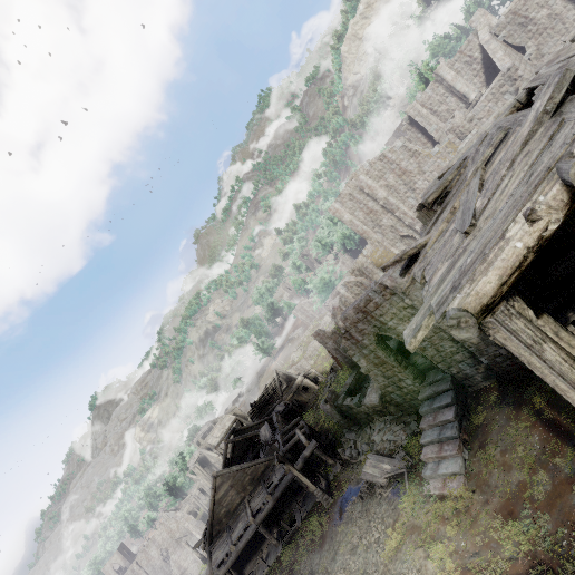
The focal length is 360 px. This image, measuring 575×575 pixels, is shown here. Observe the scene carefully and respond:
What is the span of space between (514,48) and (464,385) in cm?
2837

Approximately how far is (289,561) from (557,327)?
84.5 feet

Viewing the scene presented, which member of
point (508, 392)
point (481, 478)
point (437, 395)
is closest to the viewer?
point (481, 478)

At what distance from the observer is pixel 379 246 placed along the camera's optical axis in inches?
1572

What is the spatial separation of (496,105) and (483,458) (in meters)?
25.4

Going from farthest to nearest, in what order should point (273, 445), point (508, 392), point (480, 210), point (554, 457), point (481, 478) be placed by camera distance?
point (273, 445), point (508, 392), point (481, 478), point (554, 457), point (480, 210)

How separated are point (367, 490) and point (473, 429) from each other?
7.45 m

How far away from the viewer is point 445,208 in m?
7.23

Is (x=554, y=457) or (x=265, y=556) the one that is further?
(x=265, y=556)

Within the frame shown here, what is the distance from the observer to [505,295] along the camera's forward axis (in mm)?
4398

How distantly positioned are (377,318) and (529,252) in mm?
16278

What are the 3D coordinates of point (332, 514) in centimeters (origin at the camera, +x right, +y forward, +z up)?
(286, 2411, -1437)

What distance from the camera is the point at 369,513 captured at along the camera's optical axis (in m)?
20.8

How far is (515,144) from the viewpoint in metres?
4.63

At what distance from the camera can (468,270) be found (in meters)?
4.31

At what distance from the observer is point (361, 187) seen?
37197 mm

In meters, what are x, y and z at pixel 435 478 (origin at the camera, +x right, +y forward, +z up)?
(7.04, 18.14, -9.03)

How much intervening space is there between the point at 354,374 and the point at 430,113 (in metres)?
29.2

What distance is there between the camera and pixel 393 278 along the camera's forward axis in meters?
17.1

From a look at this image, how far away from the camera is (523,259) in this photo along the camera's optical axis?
3.86 metres

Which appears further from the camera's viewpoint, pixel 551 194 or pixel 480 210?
pixel 480 210

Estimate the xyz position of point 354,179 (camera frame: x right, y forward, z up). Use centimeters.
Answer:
(715, 3744, 1154)

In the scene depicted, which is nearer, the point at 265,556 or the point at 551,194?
the point at 551,194
